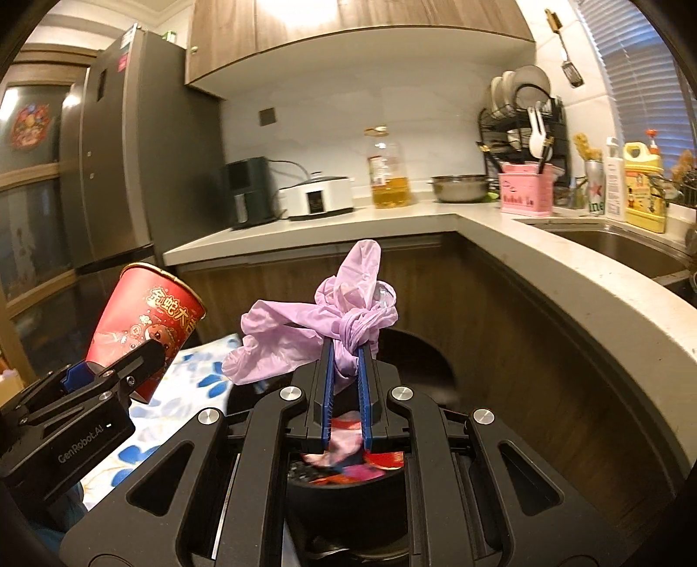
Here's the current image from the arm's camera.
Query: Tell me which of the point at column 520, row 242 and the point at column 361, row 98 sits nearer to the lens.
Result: The point at column 520, row 242.
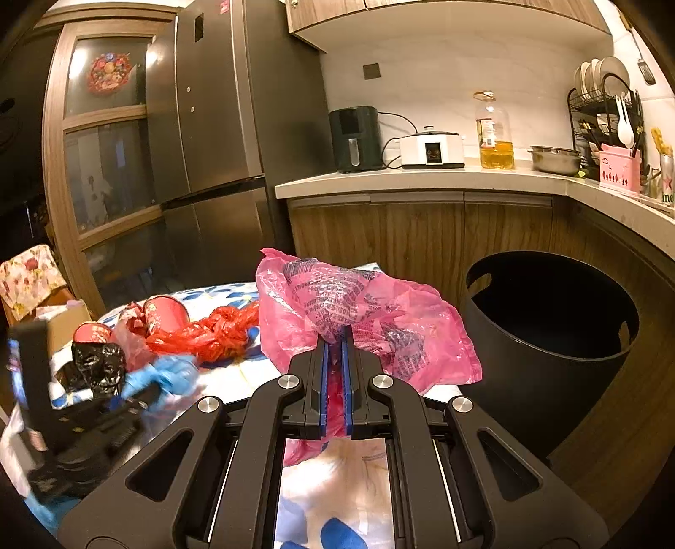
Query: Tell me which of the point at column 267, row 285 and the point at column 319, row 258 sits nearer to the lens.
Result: The point at column 267, row 285.
